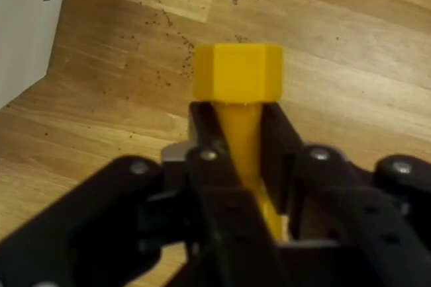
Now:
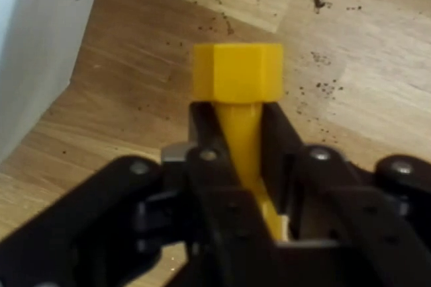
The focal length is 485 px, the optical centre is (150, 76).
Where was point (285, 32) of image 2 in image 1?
[212, 21]
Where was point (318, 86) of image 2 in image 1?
hidden
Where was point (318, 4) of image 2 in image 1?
out of view
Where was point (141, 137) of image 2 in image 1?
[108, 116]
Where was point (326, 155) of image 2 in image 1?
on the gripper
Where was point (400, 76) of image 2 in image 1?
[306, 49]
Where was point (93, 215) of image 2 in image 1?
on the gripper
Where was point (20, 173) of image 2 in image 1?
[10, 155]
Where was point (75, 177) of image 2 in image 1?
[56, 154]
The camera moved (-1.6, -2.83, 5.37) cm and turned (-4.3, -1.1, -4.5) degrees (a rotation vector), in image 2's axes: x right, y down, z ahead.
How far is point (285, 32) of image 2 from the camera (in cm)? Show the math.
Match in image 1: (212, 21)
Lens distortion: small
Corrected for the turn = (212, 21) rotated by (4.3, 1.1, 4.5) degrees = (228, -11)
Parallax in x = 228 − 285 = -57 px
Pixels from centre = 228 − 150 = 78 px
Depth = (focal length × move right − pixels from centre × move ahead) / parallax = (485 × (-1.6) − 78 × 5.37) / (-57) = (-776 − 418.86) / (-57) = -1194.86 / (-57) = 21.0 cm
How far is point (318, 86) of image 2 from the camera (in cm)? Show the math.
Match in image 1: hidden, so can't triangulate
Depth by eye ≈ 21.6 cm
